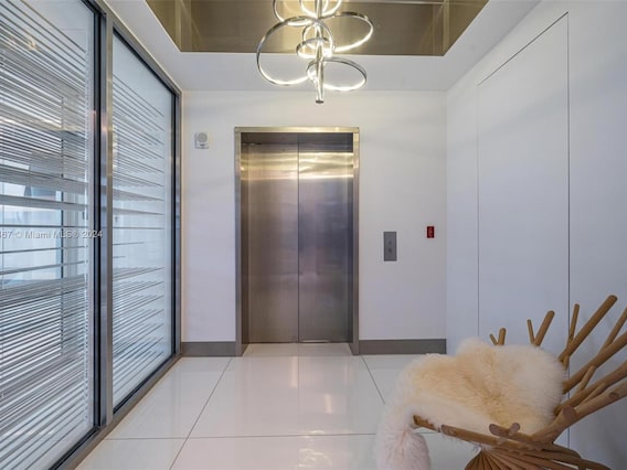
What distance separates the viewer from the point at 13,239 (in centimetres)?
142

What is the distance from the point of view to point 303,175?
11.7 feet

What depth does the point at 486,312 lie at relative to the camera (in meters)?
2.55

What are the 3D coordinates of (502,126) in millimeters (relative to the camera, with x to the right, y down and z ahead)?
(1293, -743, 2326)

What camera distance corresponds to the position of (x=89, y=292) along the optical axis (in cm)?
193

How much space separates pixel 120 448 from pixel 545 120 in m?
3.00

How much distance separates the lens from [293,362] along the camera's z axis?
3132 mm

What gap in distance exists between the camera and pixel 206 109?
10.5ft

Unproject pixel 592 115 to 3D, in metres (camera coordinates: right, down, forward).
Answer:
(1.31, -0.56, 1.59)

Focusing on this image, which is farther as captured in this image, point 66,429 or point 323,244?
point 323,244

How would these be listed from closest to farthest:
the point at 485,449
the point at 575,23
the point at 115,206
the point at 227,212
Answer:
the point at 485,449 < the point at 575,23 < the point at 115,206 < the point at 227,212

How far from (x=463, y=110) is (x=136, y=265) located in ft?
9.51

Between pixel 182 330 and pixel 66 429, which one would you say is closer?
pixel 66 429

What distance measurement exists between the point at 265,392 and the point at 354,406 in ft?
2.22

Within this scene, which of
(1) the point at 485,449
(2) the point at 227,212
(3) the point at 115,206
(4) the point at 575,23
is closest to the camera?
(1) the point at 485,449

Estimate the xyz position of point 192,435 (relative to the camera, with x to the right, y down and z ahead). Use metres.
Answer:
(-0.71, 1.18, 2.01)

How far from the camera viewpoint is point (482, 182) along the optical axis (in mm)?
2587

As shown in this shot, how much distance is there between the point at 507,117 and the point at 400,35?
97cm

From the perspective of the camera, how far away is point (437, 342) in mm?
3258

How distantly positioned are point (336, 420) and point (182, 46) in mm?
2784

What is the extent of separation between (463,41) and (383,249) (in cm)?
177

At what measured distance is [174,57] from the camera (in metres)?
2.60

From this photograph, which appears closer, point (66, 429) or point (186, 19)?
point (66, 429)
